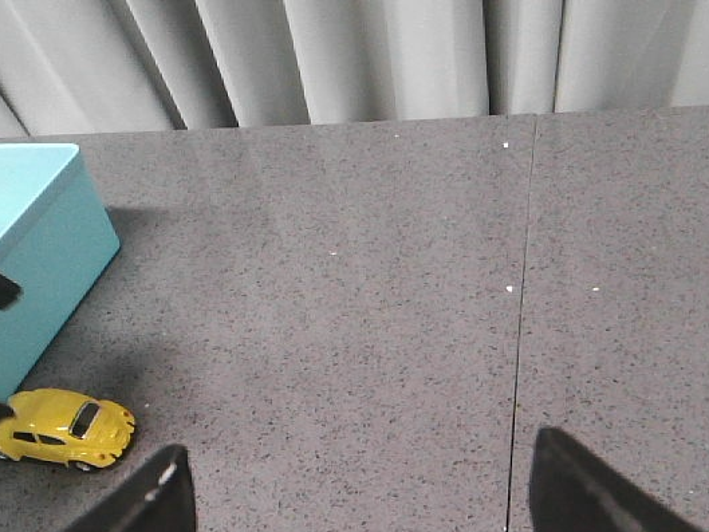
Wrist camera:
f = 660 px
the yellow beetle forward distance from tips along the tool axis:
26.8 centimeters
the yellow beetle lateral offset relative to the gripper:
18.6 centimeters left
